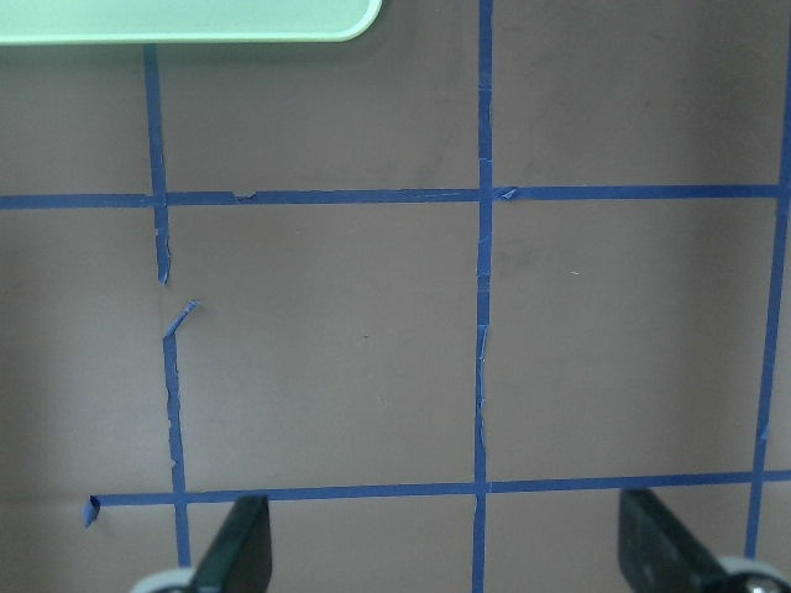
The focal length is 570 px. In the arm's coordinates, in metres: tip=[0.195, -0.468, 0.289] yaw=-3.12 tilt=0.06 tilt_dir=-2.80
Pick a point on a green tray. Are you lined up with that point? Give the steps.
Green tray: pixel (29, 21)
Going straight down, the gripper lands at: (396, 339)
Error right in the image ≈ -0.254 m
Error up in the image ≈ 0.236 m
Image right, in the arm's axes = (cos(yaw), sin(yaw)) = (cos(-3.12), sin(-3.12)) = (-1.000, -0.022)
Image up, in the arm's axes = (-sin(yaw), cos(yaw)) = (0.022, -1.000)
Move = error right * image right + error up * image up = -0.254 * (-1.000, -0.022) + 0.236 * (0.022, -1.000) = (0.259, -0.230) m
Target = tip + move = (0.195, -0.468) + (0.259, -0.230) = (0.454, -0.698) m
Distance to move = sqrt(0.259^2 + (-0.230)^2) = 0.346 m
Lined up (within 0.02 m)? 0.346 >= 0.02, so no
